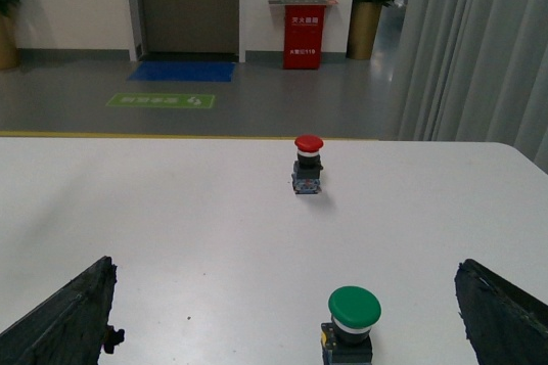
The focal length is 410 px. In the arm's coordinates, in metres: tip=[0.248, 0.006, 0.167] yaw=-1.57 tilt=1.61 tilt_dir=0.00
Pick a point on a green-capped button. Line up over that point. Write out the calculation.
Green-capped button: pixel (354, 306)
Spot straight below the gripper: below the image
Gap right in the image ≈ 0.065 m
Gap up in the image ≈ 0.137 m
Image right, in the arm's axes = (cos(yaw), sin(yaw)) = (cos(-1.57), sin(-1.57)) = (0.001, -1.000)
Image up, in the arm's axes = (-sin(yaw), cos(yaw)) = (1.000, 0.001)
Move = gap right × image right + gap up × image up = 0.065 × (0.001, -1.000) + 0.137 × (1.000, 0.001) = (0.137, -0.065) m
New position = tip + move = (0.248, 0.006) + (0.137, -0.065) = (0.385, -0.059) m
Distance to move = √(0.137² + (-0.065)²) = 0.152 m
Lined up already (within 0.02 m)? 0.152 ≥ 0.02, so no
